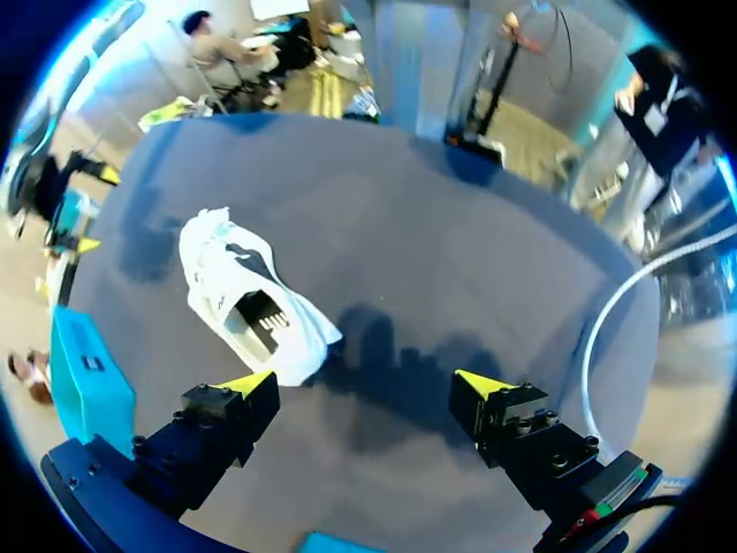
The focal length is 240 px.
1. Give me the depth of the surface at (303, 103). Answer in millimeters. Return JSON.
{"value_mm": 1479}
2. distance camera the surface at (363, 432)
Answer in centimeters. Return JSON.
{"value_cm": 25.3}
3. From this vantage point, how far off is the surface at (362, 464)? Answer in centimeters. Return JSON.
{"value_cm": 24.1}
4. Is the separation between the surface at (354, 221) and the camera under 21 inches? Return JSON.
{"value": true}
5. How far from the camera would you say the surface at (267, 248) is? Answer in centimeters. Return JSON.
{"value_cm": 31.1}
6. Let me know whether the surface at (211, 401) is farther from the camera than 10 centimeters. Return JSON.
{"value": false}
